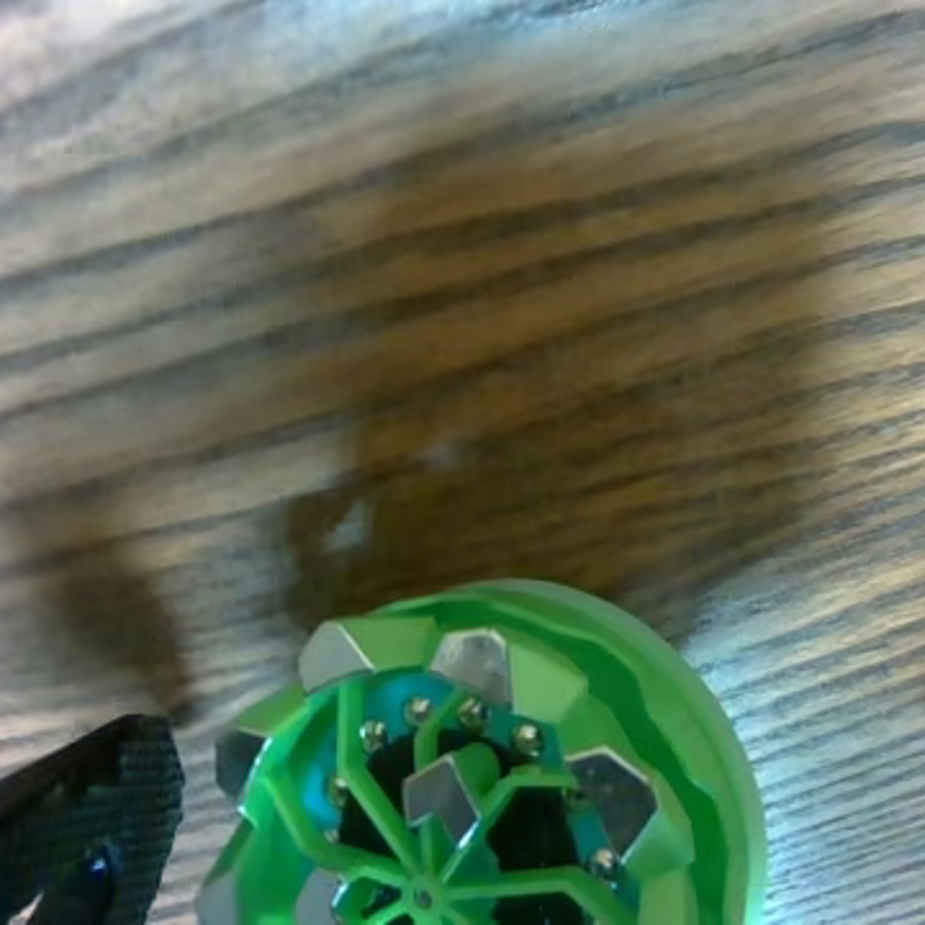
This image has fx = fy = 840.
EE vertical move in image to aim at the green toy at pixel column 481, row 743 - up
